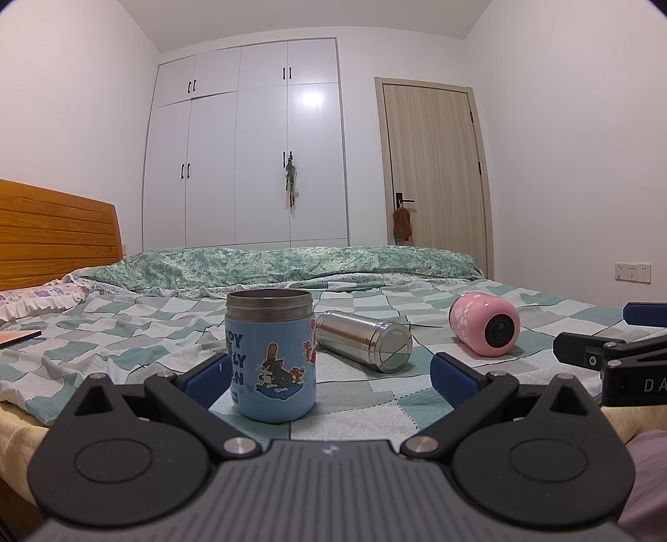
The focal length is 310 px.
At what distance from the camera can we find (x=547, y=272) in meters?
1.74

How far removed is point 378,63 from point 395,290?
7.518 ft

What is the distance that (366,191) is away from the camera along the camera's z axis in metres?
2.34

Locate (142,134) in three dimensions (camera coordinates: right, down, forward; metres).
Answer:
(-1.650, -1.267, 2.155)

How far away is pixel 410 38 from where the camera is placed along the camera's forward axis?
7.328ft

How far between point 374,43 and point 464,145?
4.081ft

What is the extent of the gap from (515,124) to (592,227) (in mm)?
1049

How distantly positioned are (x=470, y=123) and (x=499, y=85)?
48.3cm

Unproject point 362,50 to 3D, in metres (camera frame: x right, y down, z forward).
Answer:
(0.280, -2.040, 2.234)

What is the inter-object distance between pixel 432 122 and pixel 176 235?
91.61 inches

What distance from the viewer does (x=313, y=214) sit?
233.5 centimetres

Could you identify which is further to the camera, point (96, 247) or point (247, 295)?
point (96, 247)

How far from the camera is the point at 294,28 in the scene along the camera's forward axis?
218.6 cm

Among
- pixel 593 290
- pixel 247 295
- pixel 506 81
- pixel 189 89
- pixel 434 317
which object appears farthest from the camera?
pixel 189 89

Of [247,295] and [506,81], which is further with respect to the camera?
[506,81]

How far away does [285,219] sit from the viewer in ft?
7.64

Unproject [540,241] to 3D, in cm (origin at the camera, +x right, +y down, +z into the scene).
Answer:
(144.5, -25.6, 179.0)

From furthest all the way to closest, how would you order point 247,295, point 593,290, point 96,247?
point 96,247, point 593,290, point 247,295

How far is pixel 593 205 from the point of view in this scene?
48.57 inches

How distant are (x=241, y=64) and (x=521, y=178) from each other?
2503 millimetres

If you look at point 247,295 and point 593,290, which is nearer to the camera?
point 247,295

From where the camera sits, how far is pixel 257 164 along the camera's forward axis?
2290mm

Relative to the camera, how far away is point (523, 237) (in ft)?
6.54
